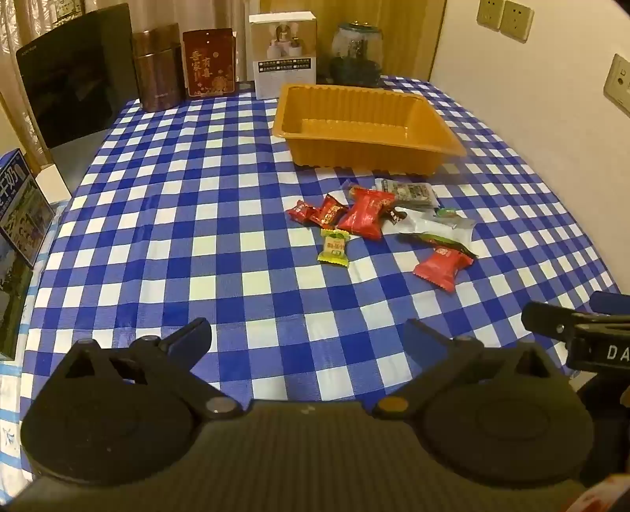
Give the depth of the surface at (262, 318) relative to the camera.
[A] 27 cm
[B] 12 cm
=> [A]
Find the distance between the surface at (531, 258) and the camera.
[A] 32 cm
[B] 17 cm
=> [A]
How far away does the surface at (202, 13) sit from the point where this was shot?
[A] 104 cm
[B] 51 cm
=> [A]
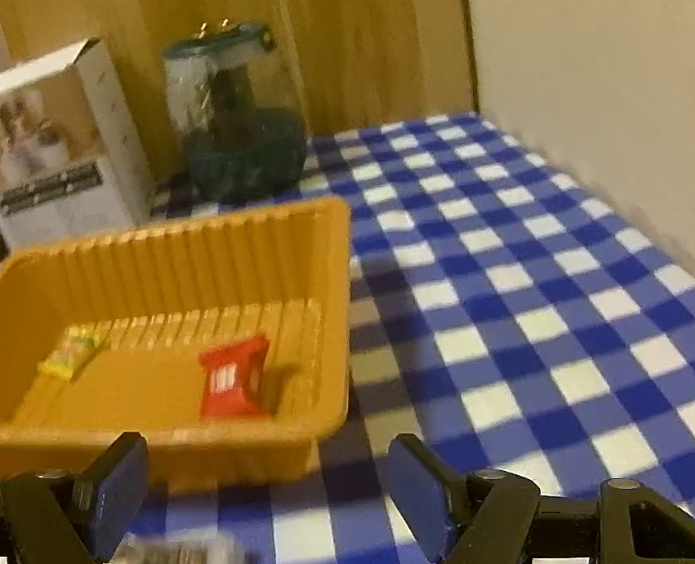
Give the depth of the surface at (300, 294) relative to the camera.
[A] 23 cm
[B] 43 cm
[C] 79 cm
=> [B]
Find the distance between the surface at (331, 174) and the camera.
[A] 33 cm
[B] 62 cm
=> [B]
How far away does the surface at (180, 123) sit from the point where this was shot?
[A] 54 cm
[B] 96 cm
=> [A]
